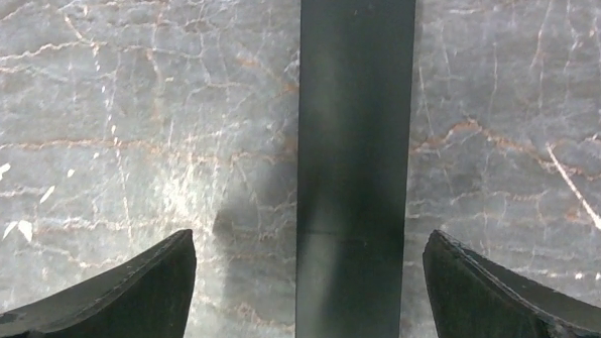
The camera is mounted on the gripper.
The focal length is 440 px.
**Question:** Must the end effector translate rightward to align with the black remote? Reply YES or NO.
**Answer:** YES

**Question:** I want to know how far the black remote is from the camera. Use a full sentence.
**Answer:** The camera sees the black remote at a depth of 15.2 centimeters.

